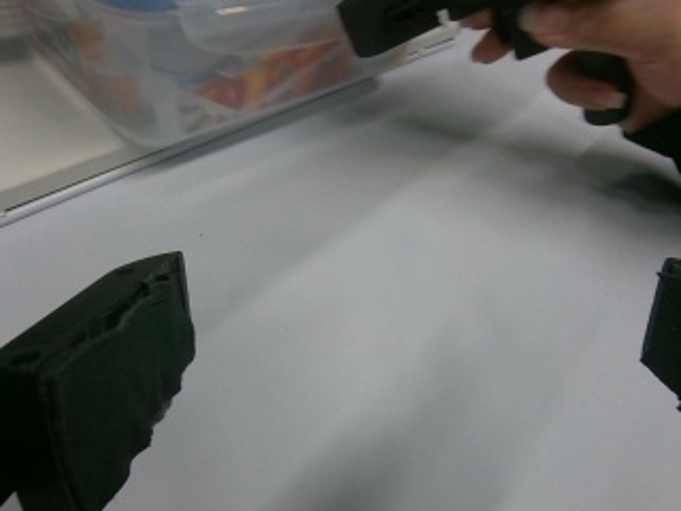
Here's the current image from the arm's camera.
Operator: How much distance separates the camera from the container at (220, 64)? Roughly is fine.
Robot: 186 millimeters
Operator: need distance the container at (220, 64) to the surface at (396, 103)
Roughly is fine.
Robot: 138 millimeters
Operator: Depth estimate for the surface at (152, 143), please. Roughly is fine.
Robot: 201 millimeters
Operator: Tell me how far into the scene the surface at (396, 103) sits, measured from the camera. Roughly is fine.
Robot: 294 millimeters
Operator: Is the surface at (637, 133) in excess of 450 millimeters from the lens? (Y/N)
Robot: N
